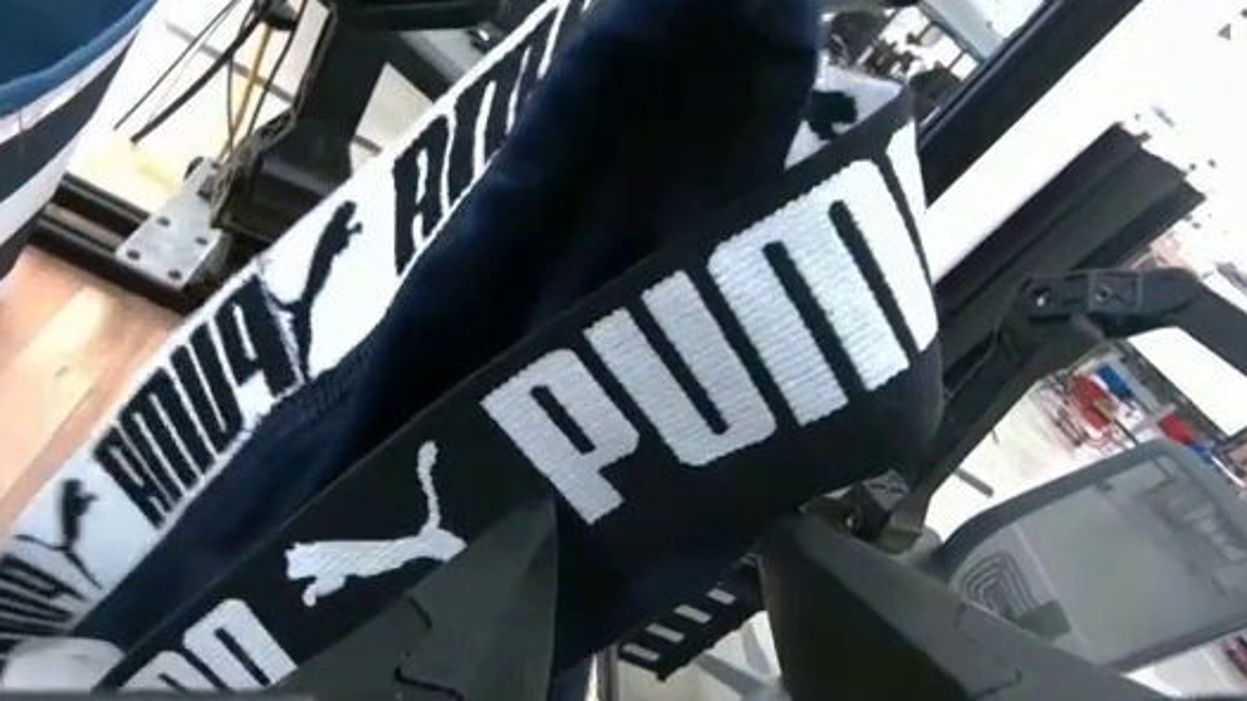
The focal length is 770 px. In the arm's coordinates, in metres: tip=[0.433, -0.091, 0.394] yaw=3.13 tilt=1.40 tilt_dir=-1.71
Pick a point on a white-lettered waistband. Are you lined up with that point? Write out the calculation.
White-lettered waistband: pixel (728, 369)
Where the gripper would land if lowered straight down: (662, 533)
Error right in the image: about -0.009 m, after correcting for the viewing angle (in raw pixels, the point is right of the landing spot)
Error up in the image: about 0.002 m
Image right, in the arm's axes = (cos(yaw), sin(yaw)) = (cos(3.13), sin(3.13)) = (-1.000, 0.012)
Image up, in the arm's axes = (-sin(yaw), cos(yaw)) = (-0.012, -1.000)
Move = error right * image right + error up * image up = -0.009 * (-1.000, 0.012) + 0.002 * (-0.012, -1.000) = (0.009, -0.002) m
New position = tip + move = (0.433, -0.091) + (0.009, -0.002) = (0.442, -0.093) m
Length of the move = sqrt(0.009^2 + (-0.002)^2) = 0.009 m
Lined up (within 0.02 m)? 0.009 < 0.02, so yes
